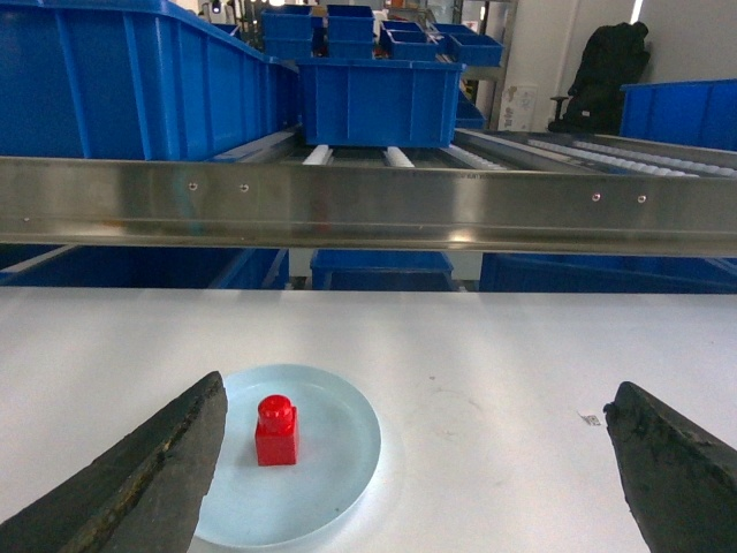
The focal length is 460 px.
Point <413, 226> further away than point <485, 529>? yes
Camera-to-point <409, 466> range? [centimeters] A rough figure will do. 38 centimeters.
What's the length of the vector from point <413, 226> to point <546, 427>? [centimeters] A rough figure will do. Estimated: 27 centimeters.
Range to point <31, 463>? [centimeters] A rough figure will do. Somewhere near 37 centimeters.
